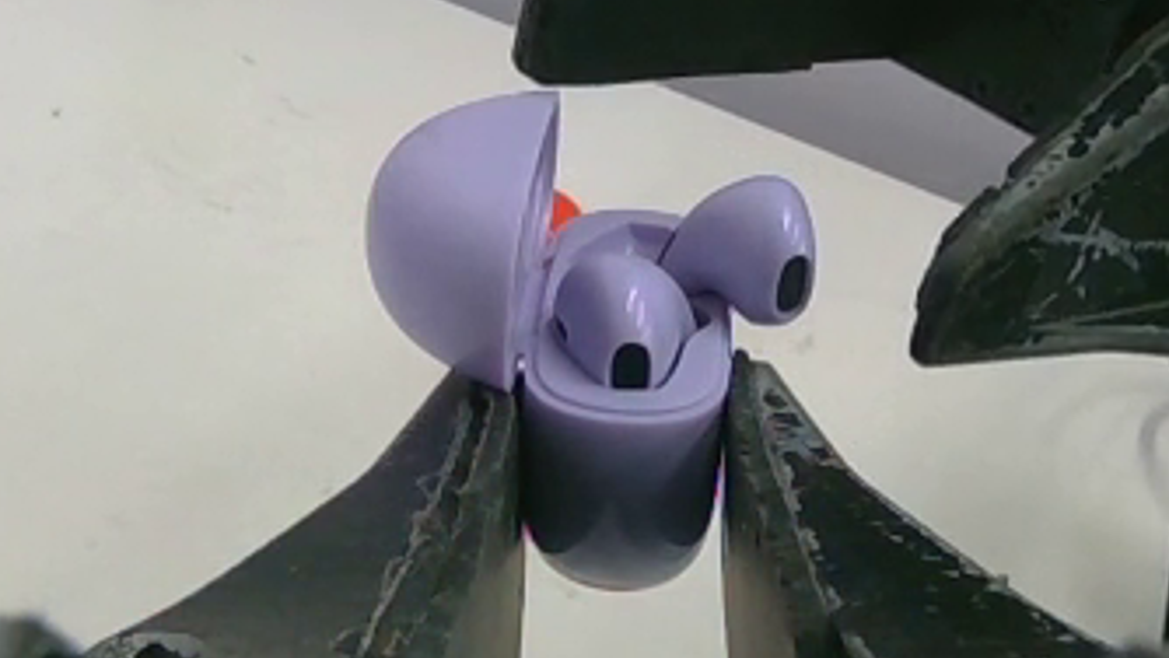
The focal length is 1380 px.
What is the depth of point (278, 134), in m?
0.66
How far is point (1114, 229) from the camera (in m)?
0.14
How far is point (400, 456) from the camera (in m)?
0.11
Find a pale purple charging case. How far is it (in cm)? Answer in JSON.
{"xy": [624, 491], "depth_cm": 13.0}
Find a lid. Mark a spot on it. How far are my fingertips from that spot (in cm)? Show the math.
Where the fingertips would meet: pixel (625, 397), depth: about 14.9 cm
Lid: pixel (456, 236), depth: about 12.9 cm
Ahead = object depth - fingertip depth = 12.9 - 14.9 = -2.0 cm
Right of the fingertips: about -1.6 cm
Down from the fingertips: about -1.7 cm
Straight-line distance = sqrt(ahead^2 + right^2 + down^2) = sqrt((-2.0)^2 + (-1.6)^2 + (-1.7)^2) = 3.1 cm
